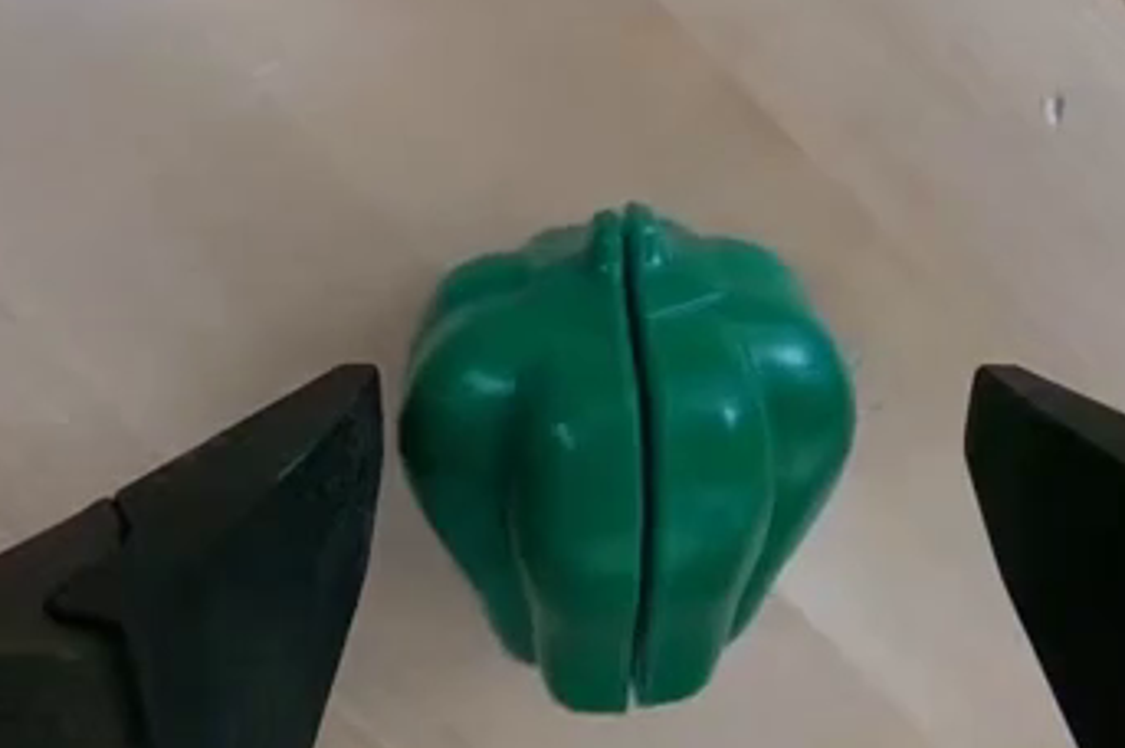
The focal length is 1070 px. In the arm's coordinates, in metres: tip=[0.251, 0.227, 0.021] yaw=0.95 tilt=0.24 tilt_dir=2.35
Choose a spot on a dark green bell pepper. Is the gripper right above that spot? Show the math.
Dark green bell pepper: pixel (634, 451)
Spot straight below the gripper: (698, 420)
Error right in the image ≈ -0.008 m
Error up in the image ≈ -0.001 m
Image right, in the arm's axes = (cos(yaw), sin(yaw)) = (cos(0.95), sin(0.95)) = (0.582, 0.813)
Image up, in the arm's axes = (-sin(yaw), cos(yaw)) = (-0.813, 0.582)
Move = error right × image right + error up × image up = -0.008 × (0.582, 0.813) + (-0.001) × (-0.813, 0.582) = (-0.004, -0.007) m
Target = tip + move = (0.251, 0.227) + (-0.004, -0.007) = (0.247, 0.220) m
Length of the move = √((-0.004)² + (-0.007)²) = 0.008 m
Lined up (within 0.02 m)? 0.008 < 0.02, so yes
